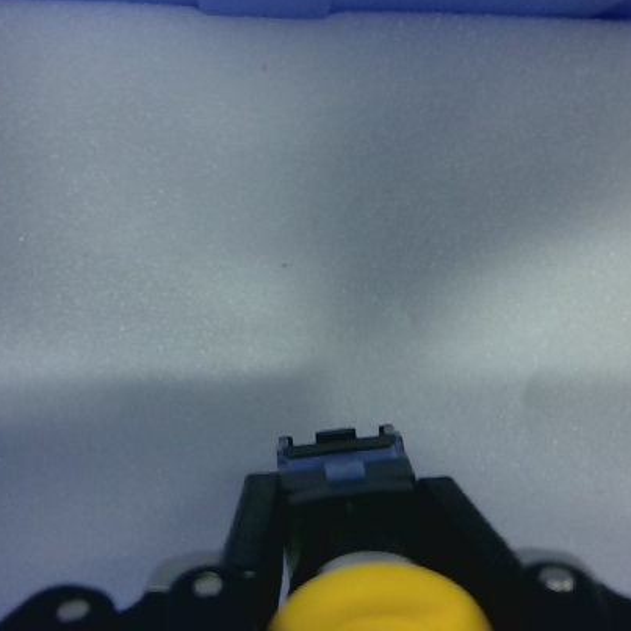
Prompt: If the white foam were pushed straight away from the yellow cap @ column 373, row 595, which way would it move from the camera's view, left or right?
Response: left

Prompt: In pixel coordinates with the origin at the top-left and y increasing downward, which has the smaller y value: the yellow cap @ column 373, row 595 or the white foam?
Response: the white foam

Prompt: Reading the scene left to right like a line of text, which comes first, the white foam or the yellow cap @ column 373, row 595?
Response: the white foam

Prompt: Suppose the white foam were placed in the yellow cap @ column 373, row 595's spot. Would it appear smaller in the camera image than it does now?
Response: no

